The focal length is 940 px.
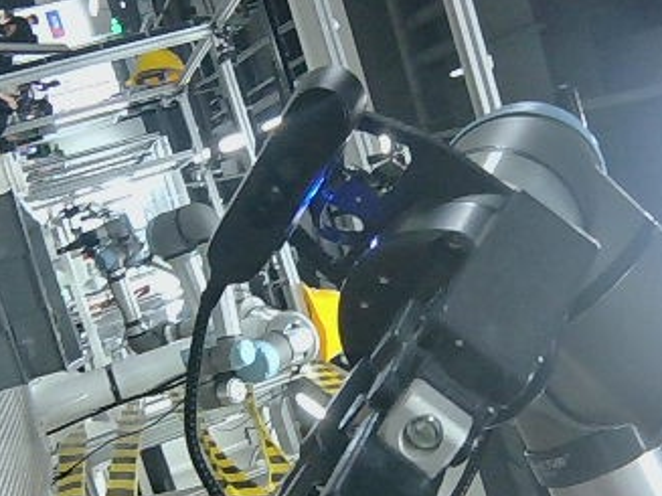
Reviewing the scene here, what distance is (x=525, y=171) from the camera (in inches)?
14.39

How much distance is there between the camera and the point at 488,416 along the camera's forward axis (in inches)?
8.73

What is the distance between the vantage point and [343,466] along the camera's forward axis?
20.1cm

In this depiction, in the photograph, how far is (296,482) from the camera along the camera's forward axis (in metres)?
0.257

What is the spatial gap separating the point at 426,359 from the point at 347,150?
0.135m

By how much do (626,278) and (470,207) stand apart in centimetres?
13.6

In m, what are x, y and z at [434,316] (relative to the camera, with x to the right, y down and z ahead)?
(0.024, 0.016, 0.220)

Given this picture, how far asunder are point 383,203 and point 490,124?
111 millimetres

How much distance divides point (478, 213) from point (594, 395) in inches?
6.91

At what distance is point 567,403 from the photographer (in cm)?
47.2

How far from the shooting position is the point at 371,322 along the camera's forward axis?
30.9 centimetres

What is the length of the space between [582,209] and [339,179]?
12.2 cm

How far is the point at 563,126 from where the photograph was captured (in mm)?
417

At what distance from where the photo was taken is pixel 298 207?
1.075ft

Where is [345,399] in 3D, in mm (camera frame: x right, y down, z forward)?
(4, 44, 269)

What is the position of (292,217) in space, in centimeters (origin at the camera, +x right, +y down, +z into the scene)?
(-1.4, -1.1, 33.0)

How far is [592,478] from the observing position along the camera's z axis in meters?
0.518
